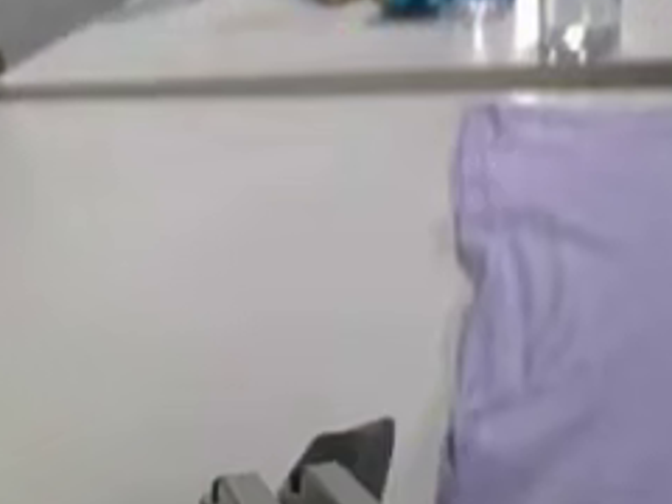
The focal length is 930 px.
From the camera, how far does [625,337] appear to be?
0.35m

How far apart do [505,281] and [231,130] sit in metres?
0.27

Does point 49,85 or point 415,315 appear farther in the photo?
point 49,85

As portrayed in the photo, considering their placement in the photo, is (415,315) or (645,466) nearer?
(645,466)

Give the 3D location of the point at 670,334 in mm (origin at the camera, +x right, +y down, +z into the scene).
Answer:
(132, 33, 349)

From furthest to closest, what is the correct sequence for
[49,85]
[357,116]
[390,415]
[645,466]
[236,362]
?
[49,85] > [357,116] > [236,362] > [390,415] > [645,466]

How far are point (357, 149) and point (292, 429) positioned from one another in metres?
0.26

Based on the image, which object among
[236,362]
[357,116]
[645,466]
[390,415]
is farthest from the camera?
[357,116]

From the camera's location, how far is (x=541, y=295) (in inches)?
15.16

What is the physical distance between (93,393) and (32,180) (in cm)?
23.5

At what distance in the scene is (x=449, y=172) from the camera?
51.5 cm

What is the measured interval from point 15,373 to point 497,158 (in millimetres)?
272

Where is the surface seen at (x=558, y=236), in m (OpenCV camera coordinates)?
(0.106, -0.007, 0.430)

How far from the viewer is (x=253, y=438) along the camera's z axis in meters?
0.33

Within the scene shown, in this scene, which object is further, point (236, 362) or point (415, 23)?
point (415, 23)

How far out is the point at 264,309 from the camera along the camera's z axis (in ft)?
1.34

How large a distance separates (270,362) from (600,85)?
1.366 feet

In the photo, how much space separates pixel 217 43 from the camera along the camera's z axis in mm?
819

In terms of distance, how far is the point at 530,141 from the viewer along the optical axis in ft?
1.77

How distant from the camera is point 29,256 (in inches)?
18.96

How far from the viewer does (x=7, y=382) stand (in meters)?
0.39

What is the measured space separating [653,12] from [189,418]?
621mm

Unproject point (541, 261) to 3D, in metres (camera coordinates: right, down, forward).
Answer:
(0.094, 0.005, 0.409)
